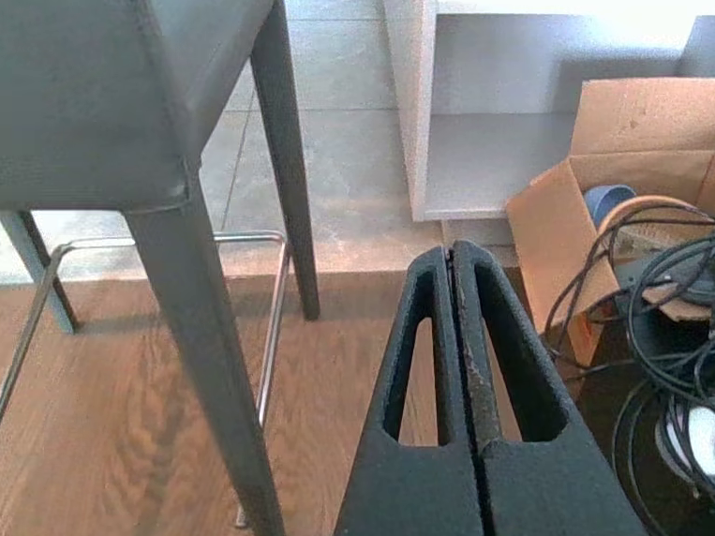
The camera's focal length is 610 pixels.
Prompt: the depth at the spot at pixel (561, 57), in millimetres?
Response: 1142 millimetres.

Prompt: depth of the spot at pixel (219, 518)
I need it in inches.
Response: 29 inches.

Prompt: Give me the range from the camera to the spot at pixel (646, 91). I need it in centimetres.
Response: 84 centimetres.

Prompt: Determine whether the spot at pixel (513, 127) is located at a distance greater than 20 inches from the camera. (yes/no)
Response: Yes.

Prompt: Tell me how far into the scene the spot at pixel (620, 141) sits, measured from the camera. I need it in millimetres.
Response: 889 millimetres.

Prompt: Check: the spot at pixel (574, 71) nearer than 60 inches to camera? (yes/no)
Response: Yes.

